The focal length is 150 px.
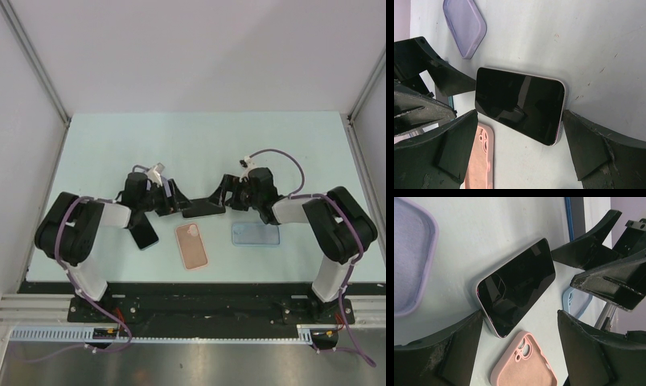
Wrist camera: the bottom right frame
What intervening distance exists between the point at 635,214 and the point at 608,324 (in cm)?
42.4

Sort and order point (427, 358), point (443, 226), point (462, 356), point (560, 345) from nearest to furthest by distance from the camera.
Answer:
point (427, 358) < point (462, 356) < point (443, 226) < point (560, 345)

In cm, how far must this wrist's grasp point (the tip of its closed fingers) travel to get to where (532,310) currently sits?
7.3

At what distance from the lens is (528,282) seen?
19.8cm

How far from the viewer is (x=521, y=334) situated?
195mm

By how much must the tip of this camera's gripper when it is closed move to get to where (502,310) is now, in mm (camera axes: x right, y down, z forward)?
(-18, 2, 16)

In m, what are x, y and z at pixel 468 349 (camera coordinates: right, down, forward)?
(-0.037, 0.040, 0.109)

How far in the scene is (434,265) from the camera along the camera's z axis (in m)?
0.118

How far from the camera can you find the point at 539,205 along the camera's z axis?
219 millimetres

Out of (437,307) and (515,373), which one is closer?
(437,307)

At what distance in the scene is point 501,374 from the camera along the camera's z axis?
0.174 m

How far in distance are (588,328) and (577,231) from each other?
267 millimetres

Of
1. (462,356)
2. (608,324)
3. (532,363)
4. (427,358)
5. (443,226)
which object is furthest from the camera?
(608,324)

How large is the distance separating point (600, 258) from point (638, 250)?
2.31 inches

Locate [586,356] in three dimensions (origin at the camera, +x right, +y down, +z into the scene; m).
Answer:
(0.035, 0.035, 0.083)

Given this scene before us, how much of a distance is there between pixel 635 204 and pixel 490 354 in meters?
0.714

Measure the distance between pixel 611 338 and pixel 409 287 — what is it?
0.130 metres

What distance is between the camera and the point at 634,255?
0.159 metres

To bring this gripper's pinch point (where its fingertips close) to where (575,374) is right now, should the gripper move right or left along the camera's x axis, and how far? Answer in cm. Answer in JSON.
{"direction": "right", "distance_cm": 3.7}

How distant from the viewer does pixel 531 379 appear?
22.0cm

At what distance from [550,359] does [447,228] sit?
0.818ft

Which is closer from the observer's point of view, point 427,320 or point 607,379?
point 607,379

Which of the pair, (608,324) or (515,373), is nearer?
(515,373)

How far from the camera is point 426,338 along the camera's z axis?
0.268 ft

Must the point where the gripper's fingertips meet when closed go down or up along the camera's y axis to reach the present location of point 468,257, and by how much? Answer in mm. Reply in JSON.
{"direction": "up", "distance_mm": 49}

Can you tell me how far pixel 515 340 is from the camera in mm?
188

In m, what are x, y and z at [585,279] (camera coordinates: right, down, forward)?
(0.070, -0.014, 0.166)
